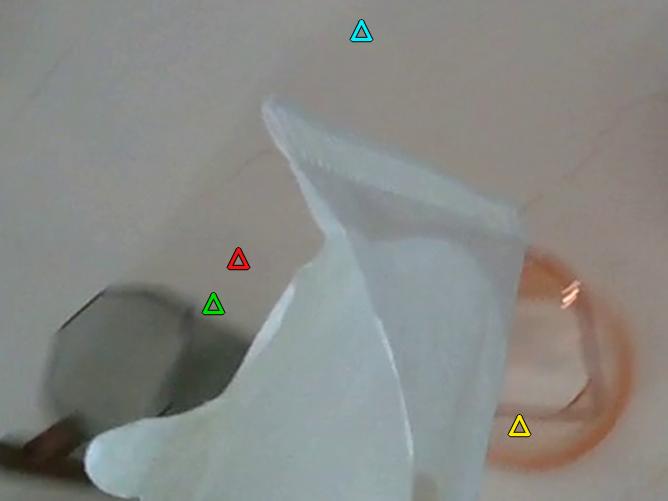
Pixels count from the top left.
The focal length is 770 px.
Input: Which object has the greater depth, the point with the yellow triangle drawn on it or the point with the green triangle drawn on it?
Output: point with the green triangle drawn on it
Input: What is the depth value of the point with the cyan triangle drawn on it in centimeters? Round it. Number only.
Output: 53
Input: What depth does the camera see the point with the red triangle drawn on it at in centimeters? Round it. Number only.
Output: 50
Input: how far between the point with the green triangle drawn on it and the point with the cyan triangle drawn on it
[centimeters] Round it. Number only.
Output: 21
